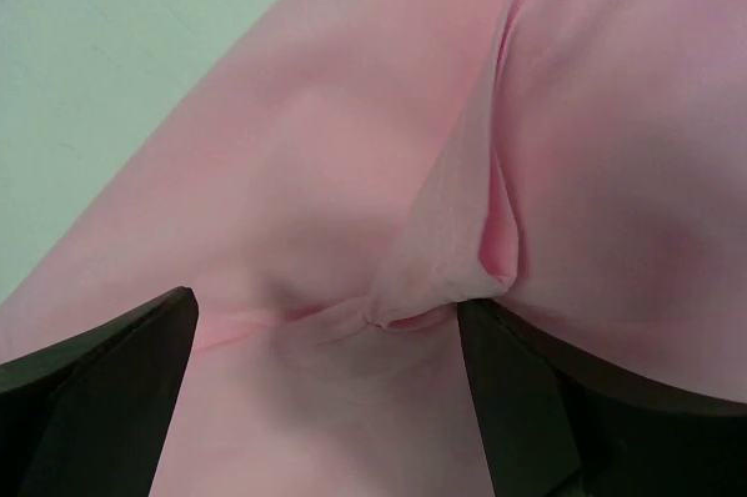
Verify: TCP axis passes within 1 inch of the cloth at (360, 187). Reply YES or NO.
Answer: YES
What's the range from the camera to the cloth at (360, 187) (inches)?
Answer: 6.8 inches
